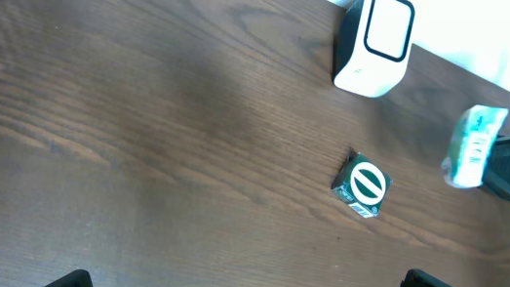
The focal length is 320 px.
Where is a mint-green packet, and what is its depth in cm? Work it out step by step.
Position in the image: (474, 135)
Endpoints: (456, 186), (486, 107)
Apparent size = √((486 - 456)² + (186 - 107)²) = 85 px
True size ≈ 7.5 cm
Distance from the camera = focal length × true size / apparent size = 320 × 7.5 / 85 = 28.2 cm
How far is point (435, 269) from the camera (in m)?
0.45
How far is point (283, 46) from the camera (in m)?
0.45
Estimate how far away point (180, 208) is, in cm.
34.9
